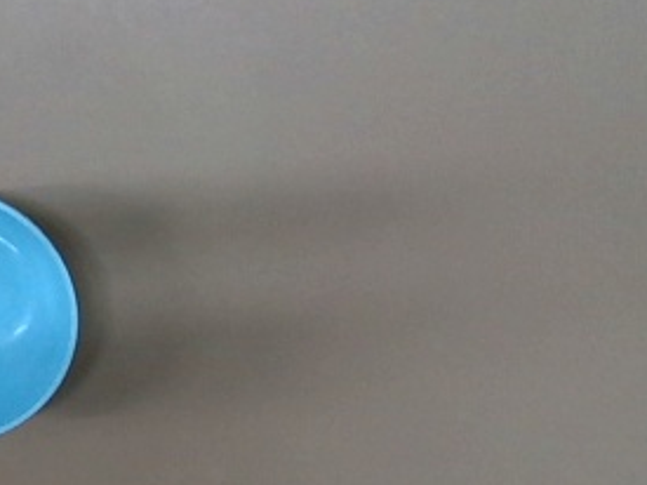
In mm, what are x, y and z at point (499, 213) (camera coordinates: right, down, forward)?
(95, -17, 531)

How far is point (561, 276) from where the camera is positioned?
0.546 m

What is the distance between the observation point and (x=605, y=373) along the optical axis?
1.856 feet

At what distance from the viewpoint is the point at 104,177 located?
48.5 centimetres

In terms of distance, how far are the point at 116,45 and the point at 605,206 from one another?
286mm

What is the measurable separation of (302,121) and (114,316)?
0.495 ft

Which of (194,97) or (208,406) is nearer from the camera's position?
(194,97)

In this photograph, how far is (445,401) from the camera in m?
0.552

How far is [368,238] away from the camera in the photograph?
520 millimetres

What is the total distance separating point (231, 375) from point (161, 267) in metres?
0.076

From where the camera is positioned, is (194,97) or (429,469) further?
(429,469)

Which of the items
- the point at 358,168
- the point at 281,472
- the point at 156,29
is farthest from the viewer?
the point at 281,472

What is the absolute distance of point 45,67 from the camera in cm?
46.6

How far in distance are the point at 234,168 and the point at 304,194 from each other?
42mm

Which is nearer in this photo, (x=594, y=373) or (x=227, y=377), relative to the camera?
(x=227, y=377)

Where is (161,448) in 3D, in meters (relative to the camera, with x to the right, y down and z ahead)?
(-0.095, 0.120, 0.528)

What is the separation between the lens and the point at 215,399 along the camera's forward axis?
0.527 meters

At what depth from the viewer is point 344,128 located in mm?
503

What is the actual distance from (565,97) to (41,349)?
315 mm

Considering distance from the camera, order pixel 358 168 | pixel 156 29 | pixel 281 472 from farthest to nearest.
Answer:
pixel 281 472 → pixel 358 168 → pixel 156 29

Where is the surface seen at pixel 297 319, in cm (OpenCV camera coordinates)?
(-1.6, 4.3, 52.4)

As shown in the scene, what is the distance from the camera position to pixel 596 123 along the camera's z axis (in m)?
0.528

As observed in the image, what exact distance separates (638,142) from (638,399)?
0.152 meters
